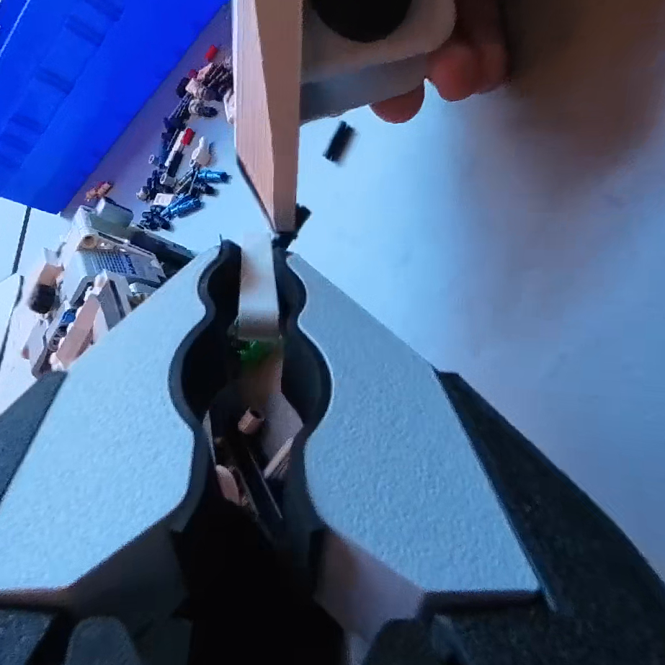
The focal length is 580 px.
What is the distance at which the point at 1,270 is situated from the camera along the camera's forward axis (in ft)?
1.969

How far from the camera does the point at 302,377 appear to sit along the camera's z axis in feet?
0.342

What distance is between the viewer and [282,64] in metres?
0.140

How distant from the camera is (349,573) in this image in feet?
0.230

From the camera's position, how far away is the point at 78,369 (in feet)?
0.301

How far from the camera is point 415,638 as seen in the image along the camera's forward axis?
0.202 feet

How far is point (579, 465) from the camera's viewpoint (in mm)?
142
